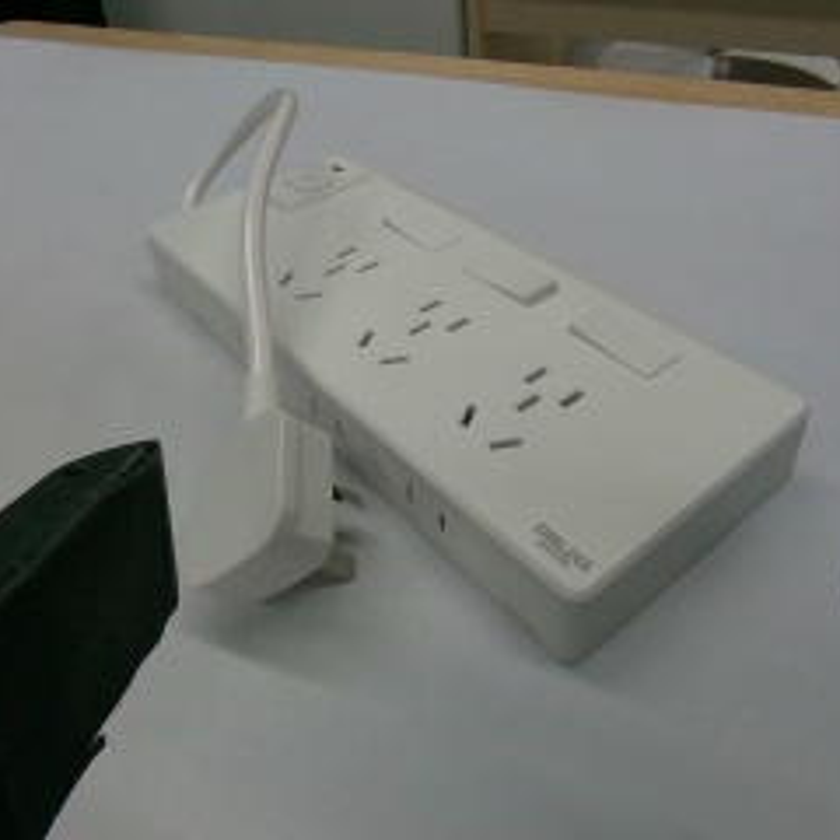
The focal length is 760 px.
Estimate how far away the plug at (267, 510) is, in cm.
16.8
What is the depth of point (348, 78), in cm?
44.3
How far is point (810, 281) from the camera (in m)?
0.267
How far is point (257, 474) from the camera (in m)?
0.164
